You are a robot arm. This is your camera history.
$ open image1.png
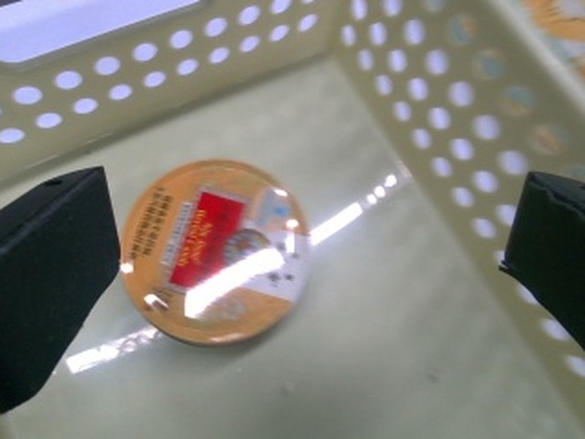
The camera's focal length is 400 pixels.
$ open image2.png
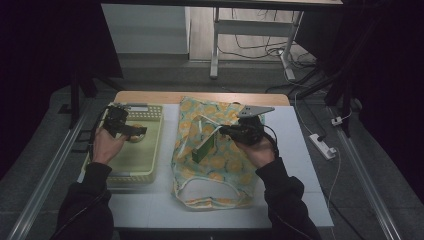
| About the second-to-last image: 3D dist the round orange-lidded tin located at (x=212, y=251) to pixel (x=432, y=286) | 0.095 m |
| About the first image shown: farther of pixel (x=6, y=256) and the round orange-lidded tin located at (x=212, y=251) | the round orange-lidded tin located at (x=212, y=251) |
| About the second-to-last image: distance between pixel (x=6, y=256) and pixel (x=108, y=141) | 0.134 m |
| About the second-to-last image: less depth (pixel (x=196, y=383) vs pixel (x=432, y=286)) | pixel (x=196, y=383) |
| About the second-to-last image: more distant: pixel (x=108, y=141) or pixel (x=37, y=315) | pixel (x=108, y=141) |
